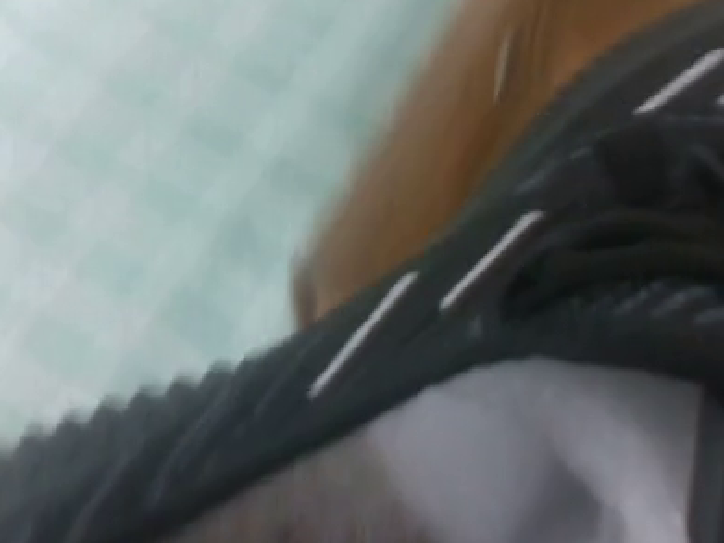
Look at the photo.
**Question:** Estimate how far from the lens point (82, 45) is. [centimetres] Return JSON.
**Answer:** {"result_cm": 53.4}

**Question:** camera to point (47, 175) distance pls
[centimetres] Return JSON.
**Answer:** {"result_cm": 51.0}

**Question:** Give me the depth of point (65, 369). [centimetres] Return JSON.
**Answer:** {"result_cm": 47.6}

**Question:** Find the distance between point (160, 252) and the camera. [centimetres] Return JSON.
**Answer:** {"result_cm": 49.0}

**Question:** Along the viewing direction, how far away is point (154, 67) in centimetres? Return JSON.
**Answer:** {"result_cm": 52.5}

